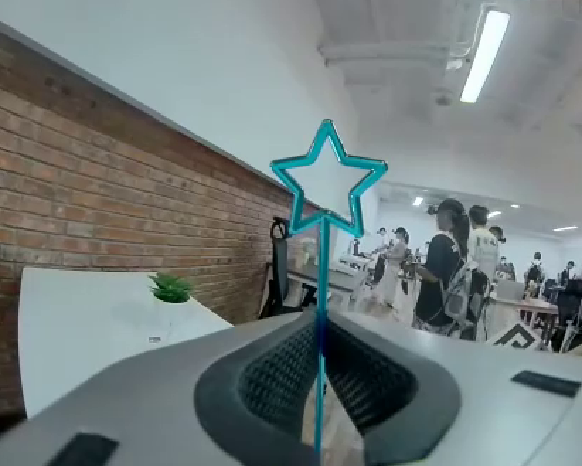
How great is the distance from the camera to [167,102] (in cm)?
73.3

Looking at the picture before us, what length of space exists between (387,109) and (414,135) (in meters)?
0.595

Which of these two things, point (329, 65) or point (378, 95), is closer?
point (329, 65)

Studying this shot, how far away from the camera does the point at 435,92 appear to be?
1.843 metres

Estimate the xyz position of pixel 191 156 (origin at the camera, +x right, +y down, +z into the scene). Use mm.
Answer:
(-541, -397, 1065)

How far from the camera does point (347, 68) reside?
2066 millimetres

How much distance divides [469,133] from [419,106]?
93.2 centimetres

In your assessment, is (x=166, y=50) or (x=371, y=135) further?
(x=371, y=135)

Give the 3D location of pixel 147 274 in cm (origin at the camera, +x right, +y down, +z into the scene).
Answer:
(-68.9, 21.0, 95.8)

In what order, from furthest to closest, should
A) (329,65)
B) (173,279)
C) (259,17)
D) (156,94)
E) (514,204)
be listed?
(514,204)
(329,65)
(259,17)
(156,94)
(173,279)

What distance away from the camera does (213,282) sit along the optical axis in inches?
56.22

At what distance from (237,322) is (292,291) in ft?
1.762

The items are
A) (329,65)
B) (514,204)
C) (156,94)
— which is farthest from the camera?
(514,204)

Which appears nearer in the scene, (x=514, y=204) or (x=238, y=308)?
(x=238, y=308)

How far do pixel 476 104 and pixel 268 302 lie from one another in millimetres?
3433

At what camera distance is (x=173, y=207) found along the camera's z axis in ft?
3.467

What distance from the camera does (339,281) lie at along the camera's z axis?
6.112 ft

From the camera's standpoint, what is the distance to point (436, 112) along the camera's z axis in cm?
234.3

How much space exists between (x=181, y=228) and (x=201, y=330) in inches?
26.20

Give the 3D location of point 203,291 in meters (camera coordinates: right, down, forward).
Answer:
(-0.569, 0.382, 1.360)

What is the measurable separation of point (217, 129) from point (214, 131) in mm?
19

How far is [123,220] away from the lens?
0.843 m

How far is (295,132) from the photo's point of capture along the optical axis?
162.4cm
